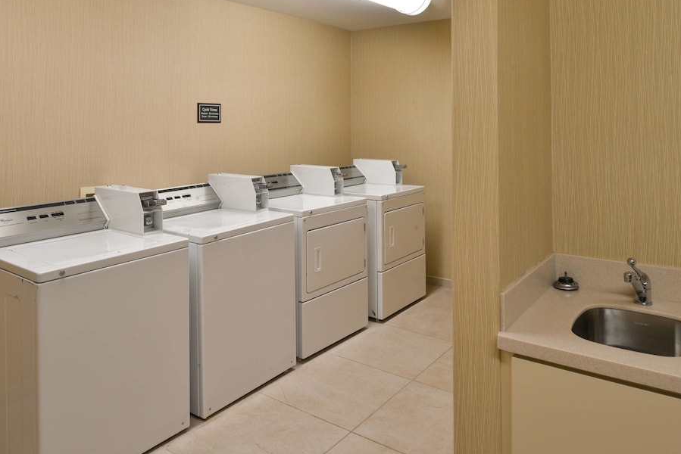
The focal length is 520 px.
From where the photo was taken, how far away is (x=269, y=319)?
9.80ft

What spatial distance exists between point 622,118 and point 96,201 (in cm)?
248

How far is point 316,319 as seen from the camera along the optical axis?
3380 millimetres

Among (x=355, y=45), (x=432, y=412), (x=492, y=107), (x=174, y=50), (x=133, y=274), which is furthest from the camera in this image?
(x=355, y=45)

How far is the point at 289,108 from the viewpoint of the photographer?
14.3 feet

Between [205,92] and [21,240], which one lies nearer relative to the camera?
[21,240]

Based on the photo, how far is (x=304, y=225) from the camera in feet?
10.5

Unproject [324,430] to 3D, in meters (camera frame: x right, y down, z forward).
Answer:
(-0.08, 1.01, 2.56)

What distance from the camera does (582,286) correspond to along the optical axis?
1973mm

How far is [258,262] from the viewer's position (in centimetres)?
289

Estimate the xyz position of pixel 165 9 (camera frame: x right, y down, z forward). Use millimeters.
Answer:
(-1101, -1370, 3303)

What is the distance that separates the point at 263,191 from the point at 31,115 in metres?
1.30

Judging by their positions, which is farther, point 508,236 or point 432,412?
point 432,412

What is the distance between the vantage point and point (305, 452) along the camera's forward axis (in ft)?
7.86

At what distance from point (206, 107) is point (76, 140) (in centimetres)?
96

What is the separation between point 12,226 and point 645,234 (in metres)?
2.65

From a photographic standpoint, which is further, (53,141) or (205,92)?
(205,92)

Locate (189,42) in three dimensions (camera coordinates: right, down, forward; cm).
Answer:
(-100, -122, 347)

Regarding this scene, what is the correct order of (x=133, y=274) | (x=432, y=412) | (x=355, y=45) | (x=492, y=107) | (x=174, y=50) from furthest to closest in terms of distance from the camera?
1. (x=355, y=45)
2. (x=174, y=50)
3. (x=432, y=412)
4. (x=133, y=274)
5. (x=492, y=107)

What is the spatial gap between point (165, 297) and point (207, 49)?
195 cm

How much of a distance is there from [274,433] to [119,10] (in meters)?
2.52

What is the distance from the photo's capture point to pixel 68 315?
2044 millimetres

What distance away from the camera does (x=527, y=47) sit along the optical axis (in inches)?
67.9
